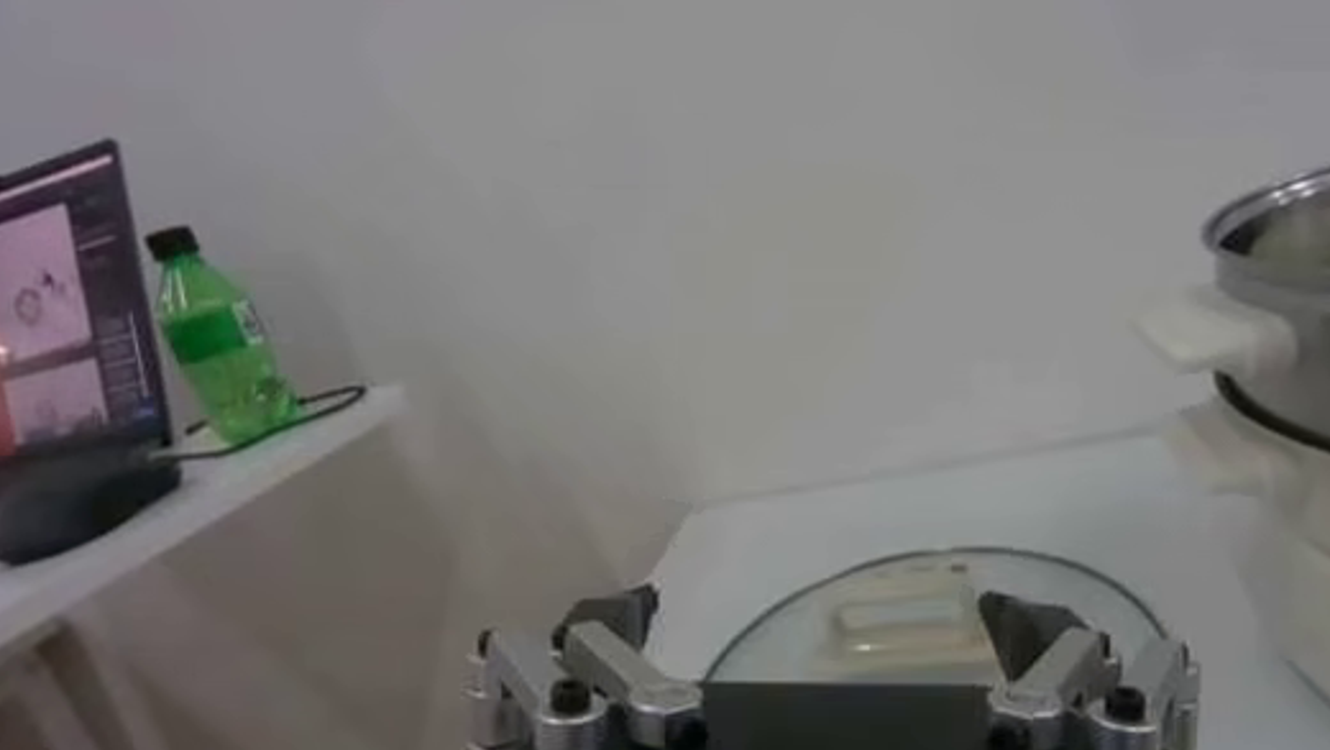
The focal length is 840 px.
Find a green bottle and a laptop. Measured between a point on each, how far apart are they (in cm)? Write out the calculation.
Green bottle: at (221, 331), depth ≈ 62.3 cm
Laptop: at (60, 295), depth ≈ 71.2 cm
Offset across the image ≈ 20.3 cm
Depth offset = 71.2 - 62.3 = 8.9 cm
Total distance = √(offset across the image² + depth offset²) = √(20.3² + 8.9²) = 22.2 cm
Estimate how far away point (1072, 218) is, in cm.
66.5
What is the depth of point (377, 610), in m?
0.984
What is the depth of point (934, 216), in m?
0.688
